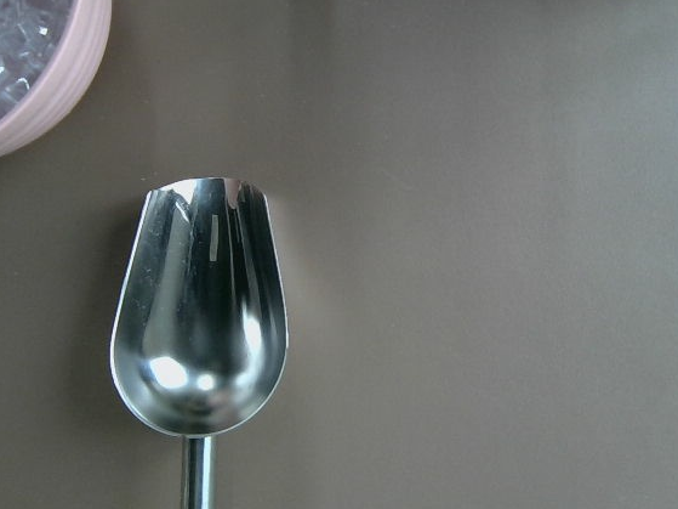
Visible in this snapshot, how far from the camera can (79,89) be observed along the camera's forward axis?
0.293 meters

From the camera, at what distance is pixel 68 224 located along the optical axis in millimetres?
352

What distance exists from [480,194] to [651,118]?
0.364 ft

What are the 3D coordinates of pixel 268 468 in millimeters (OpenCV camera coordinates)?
(-43, 132, 347)

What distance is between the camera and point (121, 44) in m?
0.350

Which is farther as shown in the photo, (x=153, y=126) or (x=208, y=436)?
(x=153, y=126)

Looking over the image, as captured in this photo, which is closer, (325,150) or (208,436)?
(208,436)

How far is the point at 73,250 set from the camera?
1.156 feet

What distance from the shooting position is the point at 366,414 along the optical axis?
0.343m

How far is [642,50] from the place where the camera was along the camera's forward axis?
0.333m

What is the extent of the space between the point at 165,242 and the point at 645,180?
28.6 centimetres

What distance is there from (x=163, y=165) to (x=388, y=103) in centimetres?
14.4

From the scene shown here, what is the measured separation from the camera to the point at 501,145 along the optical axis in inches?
13.30

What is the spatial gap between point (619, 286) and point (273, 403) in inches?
8.72

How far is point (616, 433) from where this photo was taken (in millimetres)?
336

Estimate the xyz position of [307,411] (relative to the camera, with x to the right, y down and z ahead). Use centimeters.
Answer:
(-1.9, 9.6, 34.5)

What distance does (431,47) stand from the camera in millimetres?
340

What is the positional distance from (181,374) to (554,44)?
293mm

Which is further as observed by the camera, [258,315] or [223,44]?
[223,44]

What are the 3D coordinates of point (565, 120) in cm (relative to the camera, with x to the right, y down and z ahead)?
(13.6, -8.0, 33.6)

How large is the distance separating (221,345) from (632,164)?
10.44 inches
